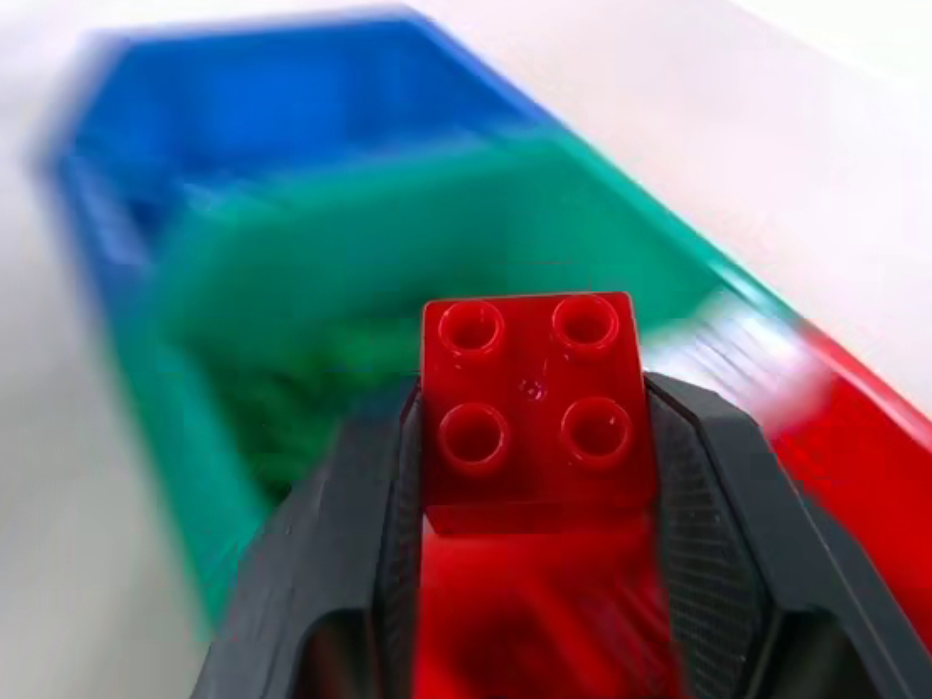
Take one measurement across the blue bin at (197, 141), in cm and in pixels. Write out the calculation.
True size: about 18.1 cm
Opposite edges: (62, 201), (446, 34)
Size in the image = sqrt((446 - 62)^2 + (201 - 34)^2) = 419 px
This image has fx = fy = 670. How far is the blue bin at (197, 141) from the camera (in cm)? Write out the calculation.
Distance = focal length * true size / size in the image = 670 * 18.1 / 419 = 28.9 cm
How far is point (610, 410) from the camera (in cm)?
8.7
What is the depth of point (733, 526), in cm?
6.3
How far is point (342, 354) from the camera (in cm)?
23.5
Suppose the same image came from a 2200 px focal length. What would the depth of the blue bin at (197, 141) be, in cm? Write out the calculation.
Distance = focal length * true size / size in the image = 2200 * 18.1 / 419 = 95.0 cm
